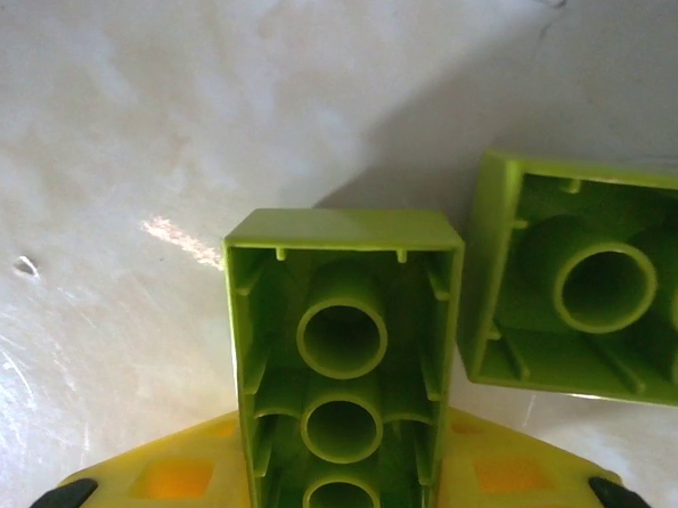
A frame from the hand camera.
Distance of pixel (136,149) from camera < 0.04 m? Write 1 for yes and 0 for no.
0

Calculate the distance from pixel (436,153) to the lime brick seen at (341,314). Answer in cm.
about 3.3 cm

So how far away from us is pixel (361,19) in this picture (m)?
about 0.072 m

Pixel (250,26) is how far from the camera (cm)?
about 7.3 cm

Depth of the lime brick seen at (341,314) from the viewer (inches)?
about 3.2 in

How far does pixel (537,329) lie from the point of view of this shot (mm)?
about 76 mm

